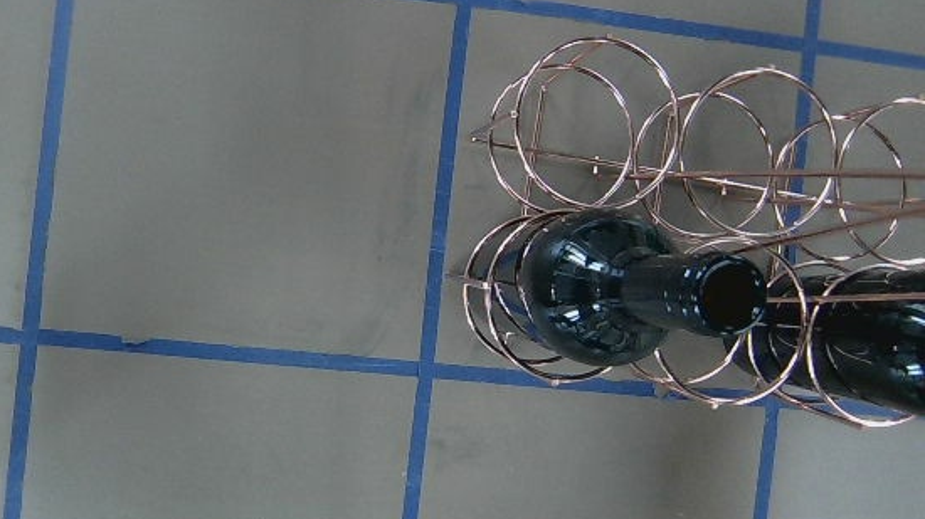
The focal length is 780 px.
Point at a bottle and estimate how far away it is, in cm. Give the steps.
Pixel: (594, 283)
Endpoints: (604, 364), (650, 224)
Size in the image = sqrt((650 - 604)^2 + (364 - 224)^2) = 147 px
Physical size: about 6.5 cm
Distance = focal length * physical size / size in the image = 780 * 6.5 / 147 = 34.5 cm
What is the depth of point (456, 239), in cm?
50.2
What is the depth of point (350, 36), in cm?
49.1
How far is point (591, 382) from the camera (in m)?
0.513
